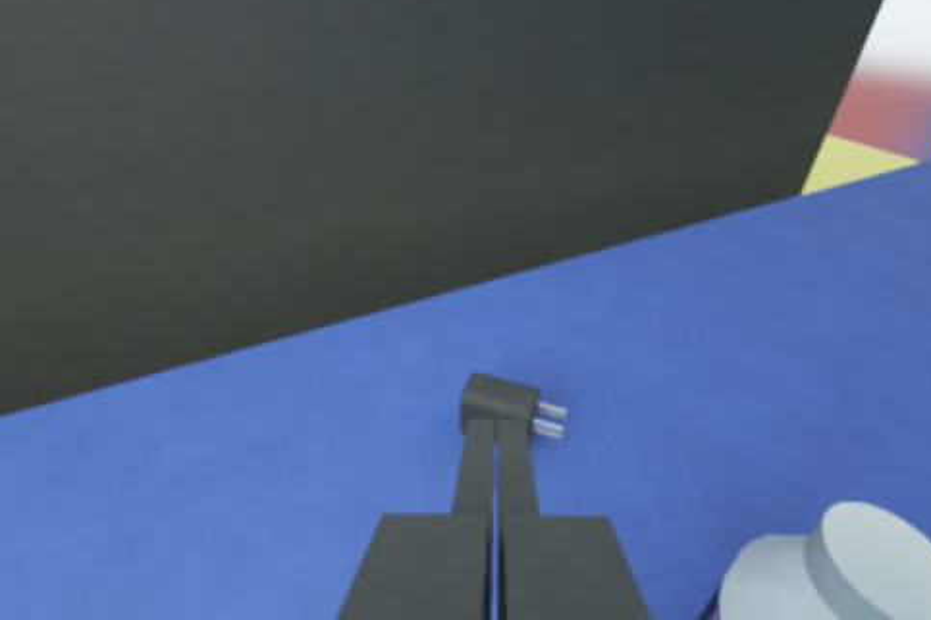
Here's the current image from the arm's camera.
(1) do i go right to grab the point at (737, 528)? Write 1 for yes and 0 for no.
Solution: 1
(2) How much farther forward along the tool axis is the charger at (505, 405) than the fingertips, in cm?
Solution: 12.1cm
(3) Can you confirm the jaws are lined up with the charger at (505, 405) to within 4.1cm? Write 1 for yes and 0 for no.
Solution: 1
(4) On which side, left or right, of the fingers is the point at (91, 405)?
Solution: Left
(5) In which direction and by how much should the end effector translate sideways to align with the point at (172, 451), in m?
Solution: Left: 0.191m
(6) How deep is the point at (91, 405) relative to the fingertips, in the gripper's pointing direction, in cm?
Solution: 14.9cm
